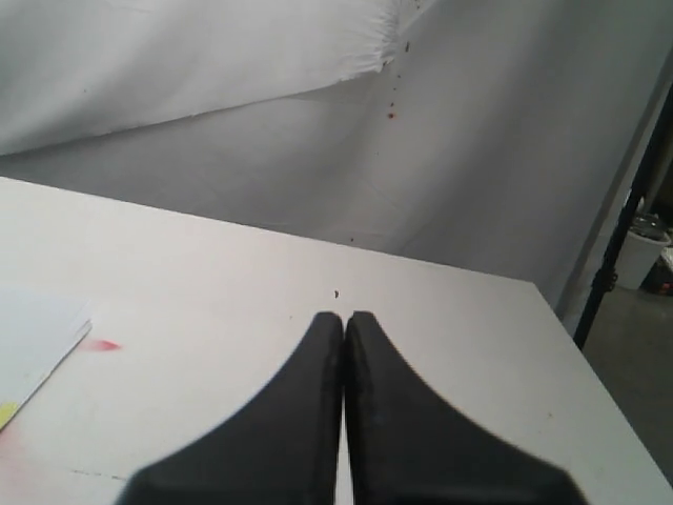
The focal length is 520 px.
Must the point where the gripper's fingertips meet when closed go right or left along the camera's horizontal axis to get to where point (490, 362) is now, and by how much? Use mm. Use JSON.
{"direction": "right", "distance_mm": 154}

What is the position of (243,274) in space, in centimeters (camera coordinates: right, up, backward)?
(-10.4, -4.9, -58.0)

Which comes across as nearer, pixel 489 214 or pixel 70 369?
pixel 70 369

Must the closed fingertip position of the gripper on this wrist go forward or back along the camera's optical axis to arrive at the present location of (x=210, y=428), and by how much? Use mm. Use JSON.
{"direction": "forward", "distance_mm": 251}

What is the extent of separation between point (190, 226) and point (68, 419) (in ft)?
1.106

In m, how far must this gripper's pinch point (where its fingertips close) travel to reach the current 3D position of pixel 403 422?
0.050

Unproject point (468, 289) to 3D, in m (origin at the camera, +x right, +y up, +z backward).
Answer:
(0.170, -0.076, -0.666)

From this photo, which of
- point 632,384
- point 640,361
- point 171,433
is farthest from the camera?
point 640,361

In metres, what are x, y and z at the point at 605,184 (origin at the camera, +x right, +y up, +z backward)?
(0.495, 0.084, -0.962)

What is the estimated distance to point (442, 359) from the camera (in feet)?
1.677

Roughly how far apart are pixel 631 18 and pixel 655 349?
2015 millimetres

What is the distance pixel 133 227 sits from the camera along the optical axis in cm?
62.7

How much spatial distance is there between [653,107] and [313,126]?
0.592 meters

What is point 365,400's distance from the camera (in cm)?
7.9

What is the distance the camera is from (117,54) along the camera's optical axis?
841 millimetres

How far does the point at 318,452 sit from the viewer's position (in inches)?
2.41

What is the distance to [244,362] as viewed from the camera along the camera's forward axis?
0.444 m

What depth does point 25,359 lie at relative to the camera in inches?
15.42

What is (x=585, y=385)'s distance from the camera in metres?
0.524

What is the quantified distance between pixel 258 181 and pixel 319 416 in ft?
2.898

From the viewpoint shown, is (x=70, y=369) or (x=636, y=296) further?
(x=636, y=296)

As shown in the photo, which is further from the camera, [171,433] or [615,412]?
[615,412]

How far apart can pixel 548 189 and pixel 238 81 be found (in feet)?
1.927

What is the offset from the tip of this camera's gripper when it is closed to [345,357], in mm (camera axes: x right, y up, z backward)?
(0, 9, 20)

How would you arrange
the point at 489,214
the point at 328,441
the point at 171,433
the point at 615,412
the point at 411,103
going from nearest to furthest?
the point at 328,441
the point at 171,433
the point at 615,412
the point at 411,103
the point at 489,214

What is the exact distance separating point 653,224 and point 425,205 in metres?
3.030

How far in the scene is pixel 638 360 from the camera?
2.268 m
